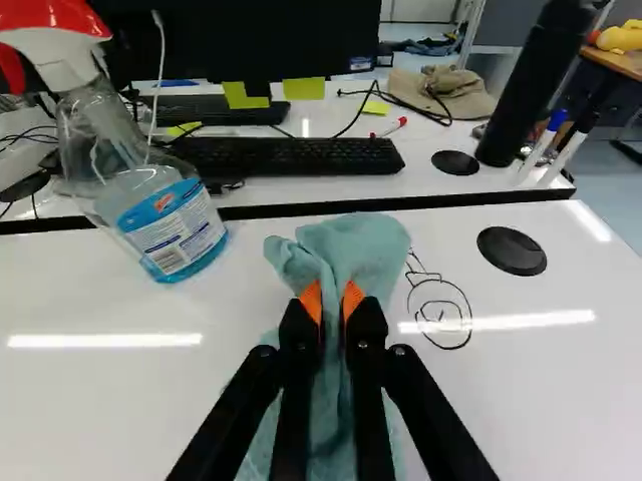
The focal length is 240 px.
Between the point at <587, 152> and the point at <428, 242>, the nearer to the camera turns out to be the point at <428, 242>.
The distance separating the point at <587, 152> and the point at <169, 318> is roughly 3042 millimeters.
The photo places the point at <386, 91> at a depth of 704 millimeters.
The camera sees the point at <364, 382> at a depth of 108 millimeters.
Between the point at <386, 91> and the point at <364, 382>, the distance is 809 millimeters.
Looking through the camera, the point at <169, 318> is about 272 millimeters away.
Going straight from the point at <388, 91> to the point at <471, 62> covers 1703 millimeters.
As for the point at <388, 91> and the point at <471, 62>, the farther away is the point at <471, 62>.
